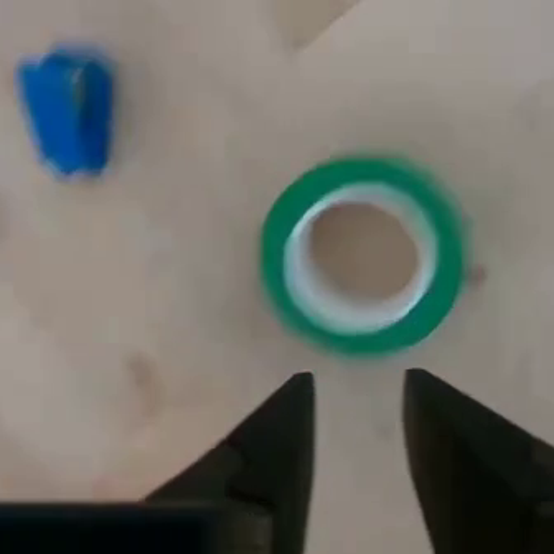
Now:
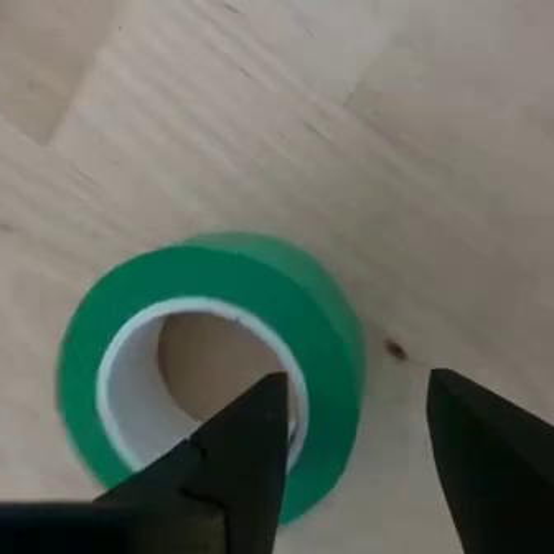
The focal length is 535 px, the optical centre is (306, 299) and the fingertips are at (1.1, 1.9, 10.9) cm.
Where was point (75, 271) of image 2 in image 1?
[282, 143]
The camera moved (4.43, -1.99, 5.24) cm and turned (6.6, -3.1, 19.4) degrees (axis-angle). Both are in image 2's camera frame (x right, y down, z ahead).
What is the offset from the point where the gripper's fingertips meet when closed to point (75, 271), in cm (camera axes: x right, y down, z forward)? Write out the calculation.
Match in image 1: (282, 143)
Lens distortion: small
With the camera's turn undone = (282, 143) rotated by (-6.6, 3.1, -19.4) degrees = (272, 219)
Parallax in x = 272 − 75 = 197 px
Pixels from centre = 272 − 306 = -34 px
Depth = (focal length × move right − pixels from centre × move ahead) / parallax = (535 × 4.43 − (-34) × 5.24) / 197 = (2370.05 − (-178.16)) / 197 = 2548.21 / 197 = 12.9 cm
Right of the camera = (x − centre x) × depth / focal length = (75 − 306) × 12.9 / 535 = -5.6 cm
Down from the camera = (y − centre y) × depth / focal length = (271 − 299) × 12.9 / 535 = -0.7 cm
From the fingertips = (right, down, depth) − fingertips = (-5.6, -0.7, 12.9) − (1.1, 1.9, 10.9) = (-6.7, -2.6, 2.0) cm
If I closed now, would that point be between the fingertips? no
